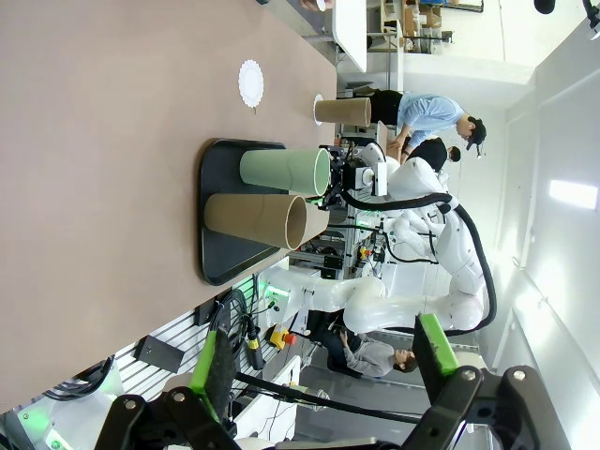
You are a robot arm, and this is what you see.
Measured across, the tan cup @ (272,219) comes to 7.3 cm.
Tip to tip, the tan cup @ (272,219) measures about 17.0 cm.
